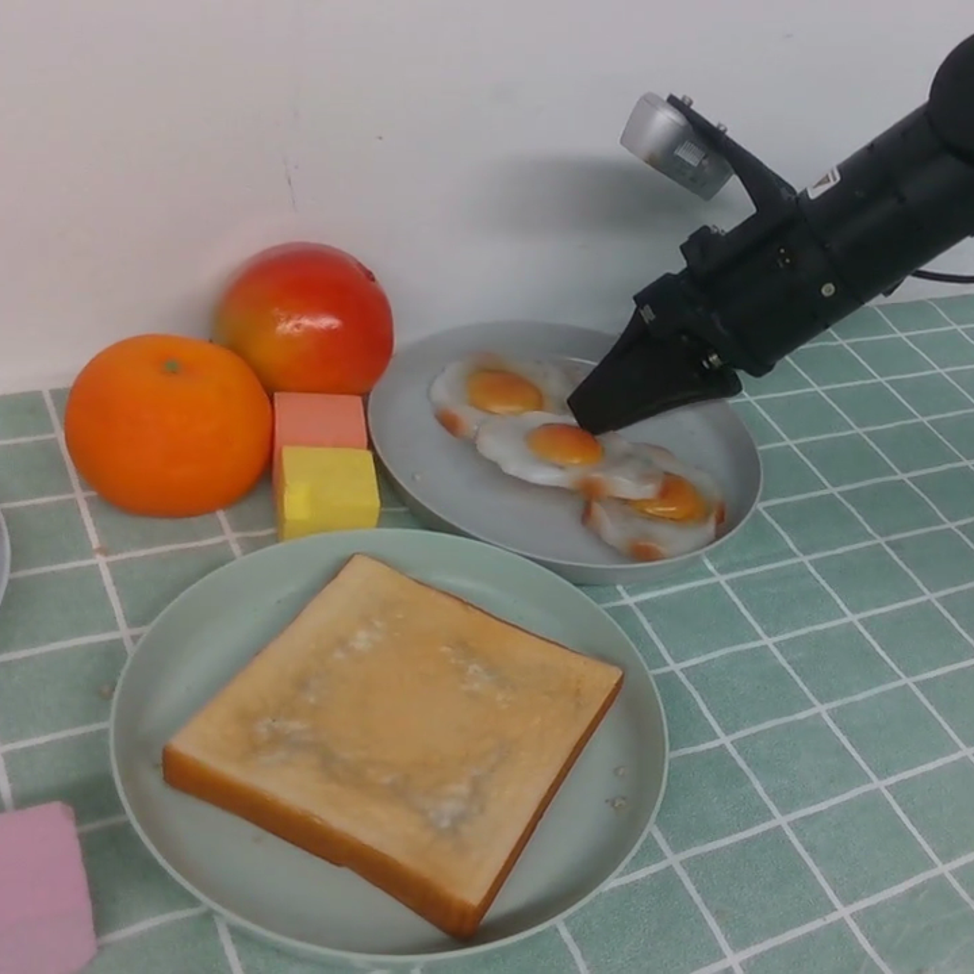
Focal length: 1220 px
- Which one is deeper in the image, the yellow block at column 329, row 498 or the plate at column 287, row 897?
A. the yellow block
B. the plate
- A.
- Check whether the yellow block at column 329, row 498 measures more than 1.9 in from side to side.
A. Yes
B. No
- B.
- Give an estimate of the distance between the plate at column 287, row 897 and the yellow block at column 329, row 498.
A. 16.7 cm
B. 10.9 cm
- A.
